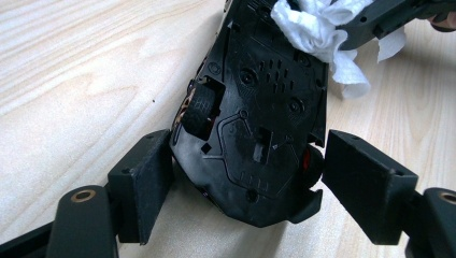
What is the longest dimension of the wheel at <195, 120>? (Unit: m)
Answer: Roughly 0.017 metres.
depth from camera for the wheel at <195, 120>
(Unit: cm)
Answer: 8.0 centimetres.
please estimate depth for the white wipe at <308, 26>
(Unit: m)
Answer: Close to 0.112 metres.
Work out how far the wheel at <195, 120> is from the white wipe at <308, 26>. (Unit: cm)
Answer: Around 7.6 centimetres.
